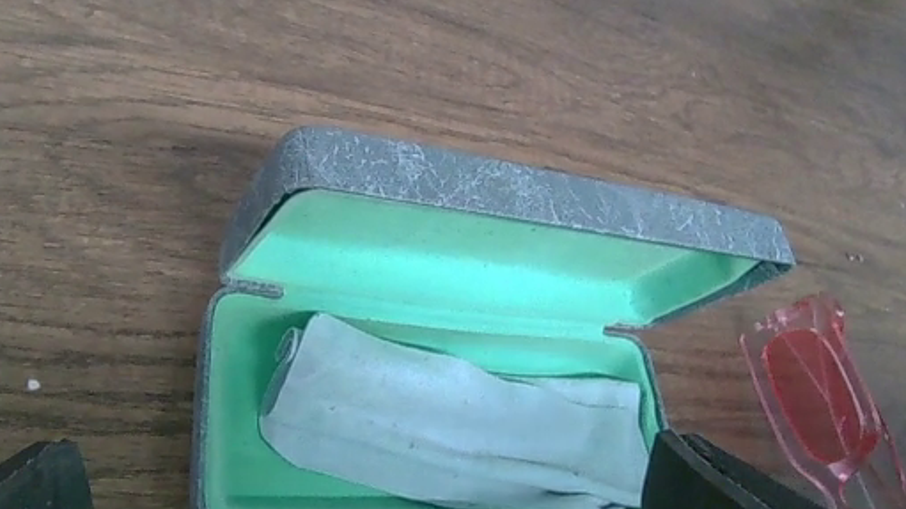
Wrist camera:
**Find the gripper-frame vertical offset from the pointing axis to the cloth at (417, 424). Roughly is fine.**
down: 7 centimetres

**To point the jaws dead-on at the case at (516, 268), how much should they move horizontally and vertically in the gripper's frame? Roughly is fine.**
right: 5 centimetres; down: 4 centimetres

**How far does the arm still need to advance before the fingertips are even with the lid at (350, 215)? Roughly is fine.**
10 centimetres

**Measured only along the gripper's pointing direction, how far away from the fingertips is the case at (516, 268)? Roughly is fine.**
13 centimetres

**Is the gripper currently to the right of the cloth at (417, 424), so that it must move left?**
no

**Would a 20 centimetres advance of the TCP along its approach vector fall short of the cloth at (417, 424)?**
no

